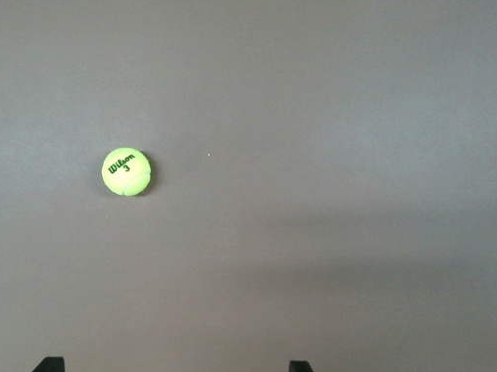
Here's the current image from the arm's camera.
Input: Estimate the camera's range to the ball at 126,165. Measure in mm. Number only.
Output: 515
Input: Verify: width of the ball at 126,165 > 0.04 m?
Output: Yep
